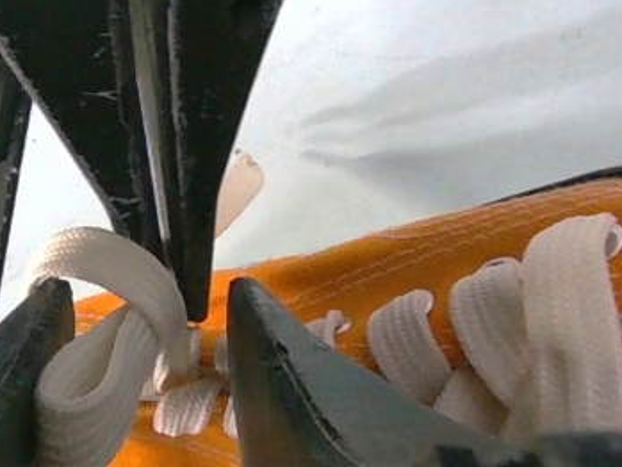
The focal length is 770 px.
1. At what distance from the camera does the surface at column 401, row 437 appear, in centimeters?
7.7 centimeters
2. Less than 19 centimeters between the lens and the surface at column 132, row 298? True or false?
true
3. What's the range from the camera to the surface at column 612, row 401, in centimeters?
11.0 centimeters
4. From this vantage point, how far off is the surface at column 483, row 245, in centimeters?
14.8 centimeters
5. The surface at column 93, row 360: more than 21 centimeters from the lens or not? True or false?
false
